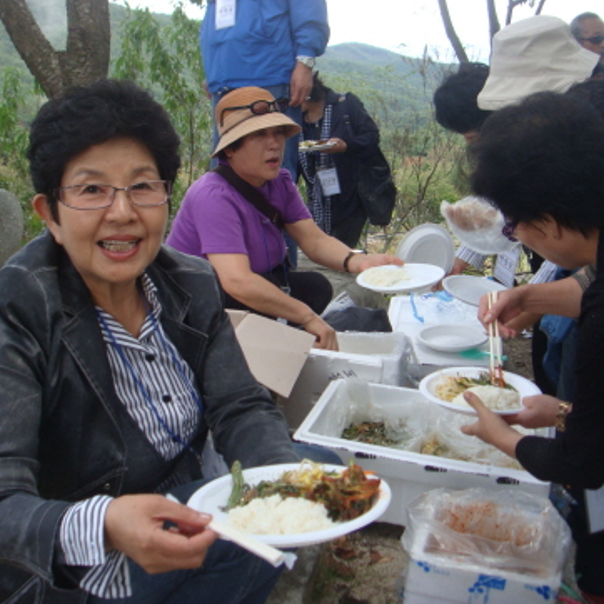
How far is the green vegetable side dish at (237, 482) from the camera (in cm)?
147.2
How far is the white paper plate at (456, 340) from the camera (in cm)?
323.8
